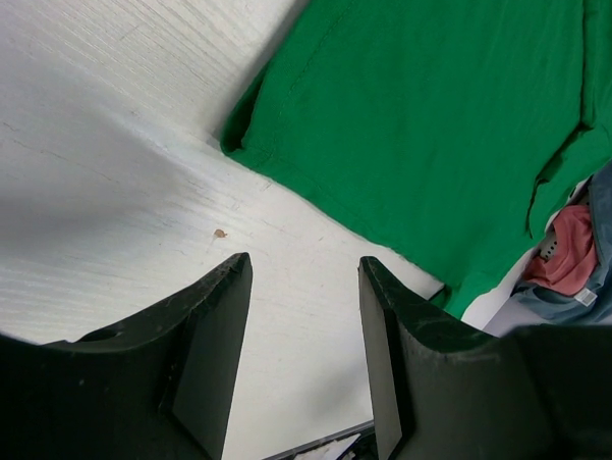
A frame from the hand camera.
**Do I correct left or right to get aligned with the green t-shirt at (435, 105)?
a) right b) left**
a

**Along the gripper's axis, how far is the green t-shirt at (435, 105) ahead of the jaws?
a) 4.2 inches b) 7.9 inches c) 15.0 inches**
a

